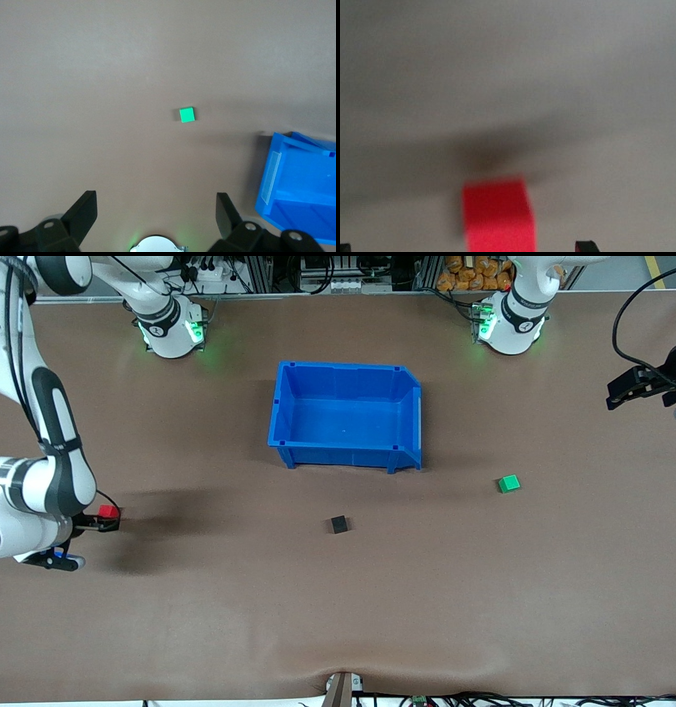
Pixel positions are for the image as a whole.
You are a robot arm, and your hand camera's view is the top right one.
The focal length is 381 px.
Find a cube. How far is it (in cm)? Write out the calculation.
Position in the image: (498, 229)
Edges: (464, 233), (534, 223)
Apparent size = √((534 - 464)² + (233 - 223)²) = 71 px
Actual size ≈ 3.1 cm
Distance = focal length × actual size / apparent size = 381 × 3.1 / 71 = 16.6 cm
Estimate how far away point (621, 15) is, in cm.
16.5
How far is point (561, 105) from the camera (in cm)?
18.1
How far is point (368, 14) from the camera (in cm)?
15.4
